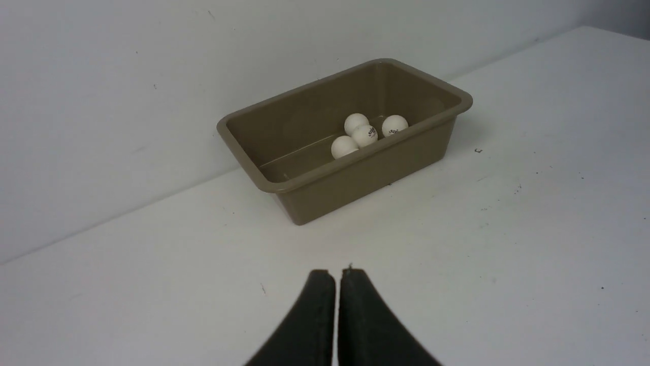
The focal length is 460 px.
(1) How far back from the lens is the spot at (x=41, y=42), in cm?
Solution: 52.6 cm.
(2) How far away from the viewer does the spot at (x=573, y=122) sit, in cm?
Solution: 66.8 cm.
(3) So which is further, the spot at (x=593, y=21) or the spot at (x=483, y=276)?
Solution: The spot at (x=593, y=21).
